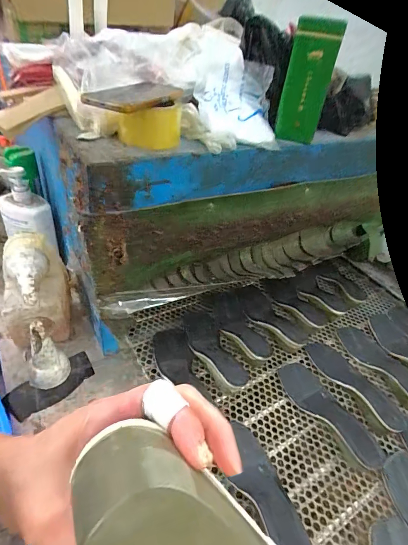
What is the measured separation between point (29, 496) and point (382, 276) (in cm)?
105.9

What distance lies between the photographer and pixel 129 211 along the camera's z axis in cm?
48.4

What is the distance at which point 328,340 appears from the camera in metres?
0.797

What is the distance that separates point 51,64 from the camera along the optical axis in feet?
1.807

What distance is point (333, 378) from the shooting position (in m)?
0.713

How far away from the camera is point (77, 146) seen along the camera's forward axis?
465mm

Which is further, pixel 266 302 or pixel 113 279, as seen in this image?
pixel 266 302

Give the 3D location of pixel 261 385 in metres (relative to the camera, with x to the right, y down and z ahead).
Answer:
(0.121, 0.238, 0.685)

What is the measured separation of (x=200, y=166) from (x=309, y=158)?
0.753 ft

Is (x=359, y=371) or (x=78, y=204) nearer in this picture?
(x=78, y=204)

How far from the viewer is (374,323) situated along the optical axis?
0.856 meters

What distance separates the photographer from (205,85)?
0.571 m

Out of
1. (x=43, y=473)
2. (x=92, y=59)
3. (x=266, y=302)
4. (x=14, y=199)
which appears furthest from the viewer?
(x=266, y=302)

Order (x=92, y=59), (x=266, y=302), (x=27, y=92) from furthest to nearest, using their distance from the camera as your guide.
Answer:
(x=266, y=302) → (x=27, y=92) → (x=92, y=59)

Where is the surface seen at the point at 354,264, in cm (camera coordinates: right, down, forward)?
(45.4, -2.4, 98.4)

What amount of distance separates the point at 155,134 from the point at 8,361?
20.53 inches

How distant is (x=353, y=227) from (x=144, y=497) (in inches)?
37.83

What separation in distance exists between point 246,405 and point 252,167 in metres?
0.452

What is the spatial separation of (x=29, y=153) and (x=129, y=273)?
43.1 cm

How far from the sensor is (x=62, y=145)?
50.5 centimetres

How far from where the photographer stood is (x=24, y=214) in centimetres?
68.7

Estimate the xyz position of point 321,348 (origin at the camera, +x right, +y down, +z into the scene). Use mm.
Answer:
(282, 182, 779)

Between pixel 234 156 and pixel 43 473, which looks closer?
pixel 43 473
